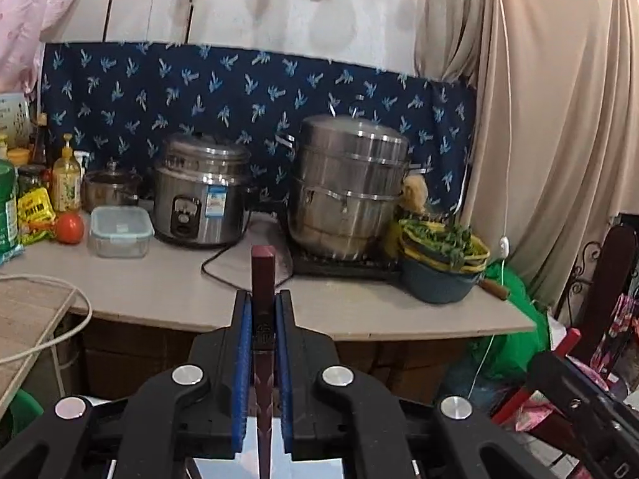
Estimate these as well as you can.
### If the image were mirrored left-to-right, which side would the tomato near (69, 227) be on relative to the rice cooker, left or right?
right

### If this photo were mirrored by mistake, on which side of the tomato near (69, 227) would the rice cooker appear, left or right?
left

